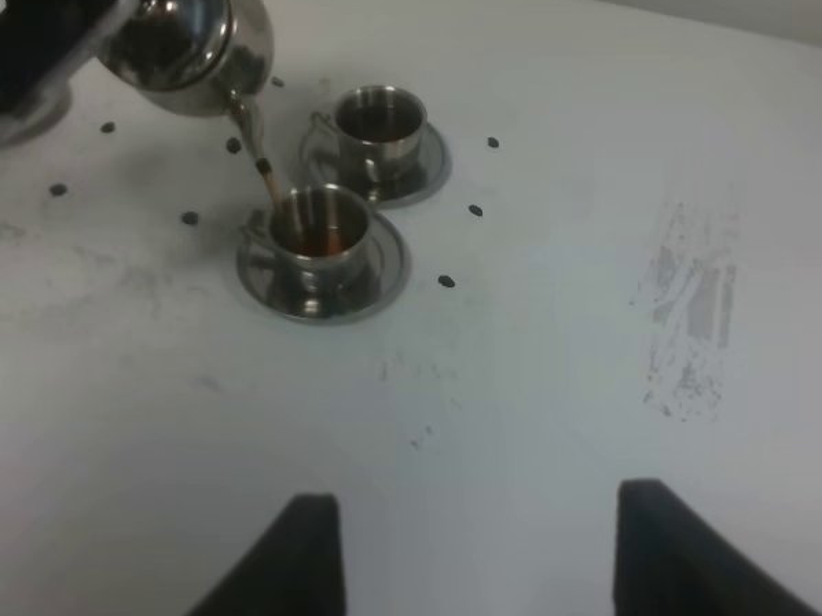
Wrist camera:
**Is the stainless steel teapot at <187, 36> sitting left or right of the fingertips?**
Left, judging by the image.

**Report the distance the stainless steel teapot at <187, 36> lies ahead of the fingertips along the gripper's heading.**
I'd say 27.5 cm.

